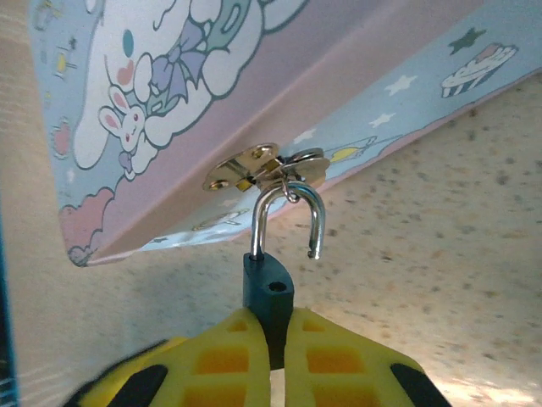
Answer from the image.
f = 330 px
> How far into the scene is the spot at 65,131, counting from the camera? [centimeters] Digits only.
12.2
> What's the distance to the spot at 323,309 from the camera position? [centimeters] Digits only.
14.3
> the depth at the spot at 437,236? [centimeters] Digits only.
11.3
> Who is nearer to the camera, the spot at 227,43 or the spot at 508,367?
spot at 227,43
